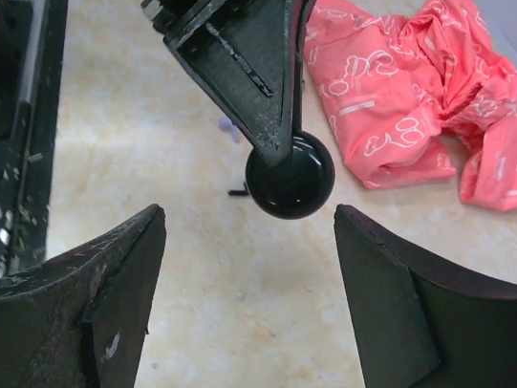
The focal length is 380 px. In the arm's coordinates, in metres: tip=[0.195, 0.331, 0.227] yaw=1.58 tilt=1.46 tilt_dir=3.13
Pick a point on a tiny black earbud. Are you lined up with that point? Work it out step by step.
Tiny black earbud: pixel (237, 192)
Spot straight below the gripper: (196, 318)
Gap right in the image ≈ 0.030 m
Gap up in the image ≈ 0.124 m
Image right, in the arm's axes = (cos(yaw), sin(yaw)) = (cos(1.58), sin(1.58)) = (-0.009, 1.000)
Image up, in the arm's axes = (-sin(yaw), cos(yaw)) = (-1.000, -0.009)
Move = gap right × image right + gap up × image up = 0.030 × (-0.009, 1.000) + 0.124 × (-1.000, -0.009) = (-0.124, 0.029) m
New position = tip + move = (0.195, 0.331) + (-0.124, 0.029) = (0.071, 0.360) m
Length of the move = √((-0.124)² + 0.029²) = 0.127 m
Lined up (within 0.02 m)? 0.127 ≥ 0.02, so no
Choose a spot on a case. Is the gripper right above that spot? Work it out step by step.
Case: pixel (290, 178)
Spot straight below the gripper: (196, 318)
Gap right in the image ≈ 0.026 m
Gap up in the image ≈ 0.035 m
Image right, in the arm's axes = (cos(yaw), sin(yaw)) = (cos(1.58), sin(1.58)) = (-0.009, 1.000)
Image up, in the arm's axes = (-sin(yaw), cos(yaw)) = (-1.000, -0.009)
Move = gap right × image right + gap up × image up = 0.026 × (-0.009, 1.000) + 0.035 × (-1.000, -0.009) = (-0.035, 0.026) m
New position = tip + move = (0.195, 0.331) + (-0.035, 0.026) = (0.160, 0.357) m
Length of the move = √((-0.035)² + 0.026²) = 0.044 m
Lined up (within 0.02 m)? 0.044 ≥ 0.02, so no
